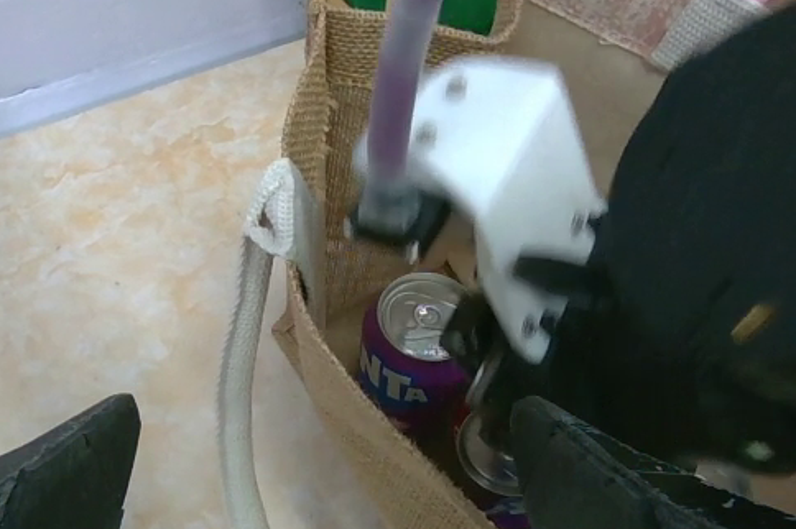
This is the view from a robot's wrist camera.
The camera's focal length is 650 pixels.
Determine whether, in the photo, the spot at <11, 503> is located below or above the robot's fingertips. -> Below.
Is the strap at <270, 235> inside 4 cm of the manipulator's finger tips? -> Nope.
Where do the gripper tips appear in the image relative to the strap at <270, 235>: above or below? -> Below.
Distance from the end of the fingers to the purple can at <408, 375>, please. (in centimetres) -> Approx. 18.3 cm.
